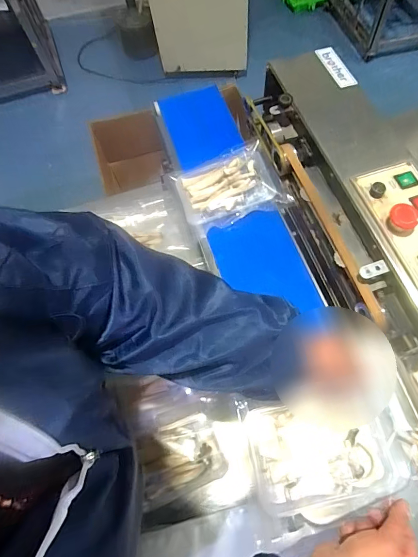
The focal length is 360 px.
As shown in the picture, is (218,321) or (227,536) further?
(227,536)

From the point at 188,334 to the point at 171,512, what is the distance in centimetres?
37.6

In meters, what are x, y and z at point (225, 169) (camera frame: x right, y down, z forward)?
(0.034, -0.197, 0.621)

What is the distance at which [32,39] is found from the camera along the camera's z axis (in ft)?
6.416

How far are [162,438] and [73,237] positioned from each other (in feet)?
1.343

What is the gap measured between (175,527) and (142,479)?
85 millimetres

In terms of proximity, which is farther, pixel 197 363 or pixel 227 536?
pixel 227 536

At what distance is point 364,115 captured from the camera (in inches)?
23.07

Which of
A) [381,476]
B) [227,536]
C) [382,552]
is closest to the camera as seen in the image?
[382,552]

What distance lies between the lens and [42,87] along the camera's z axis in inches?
85.65

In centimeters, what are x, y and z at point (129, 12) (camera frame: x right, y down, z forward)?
(-47.3, -166.3, 214.6)

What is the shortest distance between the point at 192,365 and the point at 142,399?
9.74 inches

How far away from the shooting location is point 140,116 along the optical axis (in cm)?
114.8

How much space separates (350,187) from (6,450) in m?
0.500

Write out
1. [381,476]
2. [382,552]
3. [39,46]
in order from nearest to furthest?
[382,552], [381,476], [39,46]

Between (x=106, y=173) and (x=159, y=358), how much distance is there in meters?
1.164

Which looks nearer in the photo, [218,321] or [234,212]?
[218,321]

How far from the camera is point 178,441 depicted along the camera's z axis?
23.82 inches

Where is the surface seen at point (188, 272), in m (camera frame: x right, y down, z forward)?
(-0.018, -0.010, 0.400)

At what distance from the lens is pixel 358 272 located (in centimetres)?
47.7

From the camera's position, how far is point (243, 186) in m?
0.603

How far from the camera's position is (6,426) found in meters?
0.202

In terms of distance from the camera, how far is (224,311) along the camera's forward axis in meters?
0.382
